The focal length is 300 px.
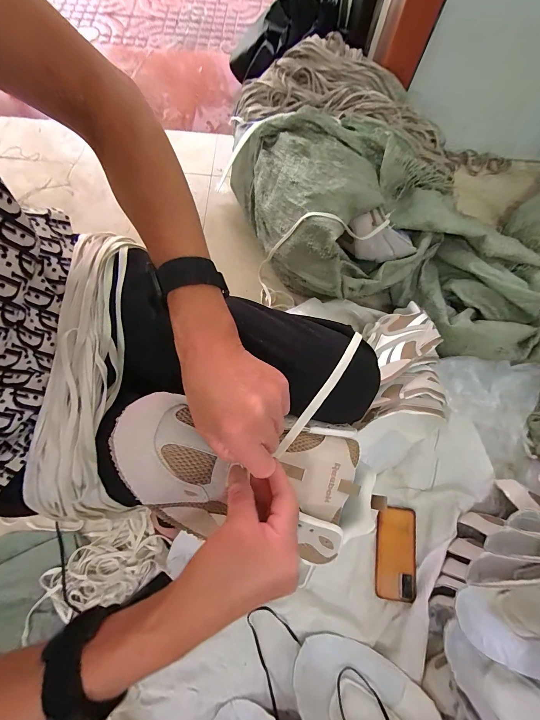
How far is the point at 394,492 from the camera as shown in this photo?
621 mm

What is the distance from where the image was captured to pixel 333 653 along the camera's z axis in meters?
0.546

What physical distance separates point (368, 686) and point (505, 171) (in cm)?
126.2

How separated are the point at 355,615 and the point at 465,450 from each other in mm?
395

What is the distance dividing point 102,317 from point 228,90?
996 mm

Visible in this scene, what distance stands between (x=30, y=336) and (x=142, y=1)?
155.1 cm

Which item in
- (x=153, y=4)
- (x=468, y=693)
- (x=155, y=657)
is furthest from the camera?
(x=153, y=4)

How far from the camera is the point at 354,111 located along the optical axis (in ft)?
2.064

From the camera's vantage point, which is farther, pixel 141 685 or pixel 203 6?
pixel 203 6

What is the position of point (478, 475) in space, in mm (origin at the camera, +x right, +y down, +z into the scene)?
(431, 239, 621)

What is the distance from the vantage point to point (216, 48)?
1009 millimetres

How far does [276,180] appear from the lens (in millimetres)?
596

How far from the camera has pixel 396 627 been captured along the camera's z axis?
1.832ft

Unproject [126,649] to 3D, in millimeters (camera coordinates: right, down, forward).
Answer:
(-82, 165, 168)

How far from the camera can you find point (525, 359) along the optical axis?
63.9 centimetres

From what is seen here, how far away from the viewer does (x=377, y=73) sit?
662mm

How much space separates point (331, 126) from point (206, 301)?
1.913ft

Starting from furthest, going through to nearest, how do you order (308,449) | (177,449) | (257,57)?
1. (257,57)
2. (308,449)
3. (177,449)

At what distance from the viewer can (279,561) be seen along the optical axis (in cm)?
18.4

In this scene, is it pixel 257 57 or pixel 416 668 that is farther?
pixel 257 57

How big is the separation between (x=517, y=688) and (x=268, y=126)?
1.064 meters

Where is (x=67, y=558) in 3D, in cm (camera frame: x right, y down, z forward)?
(-39.0, 38.2, 56.7)

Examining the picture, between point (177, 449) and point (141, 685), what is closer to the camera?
point (177, 449)
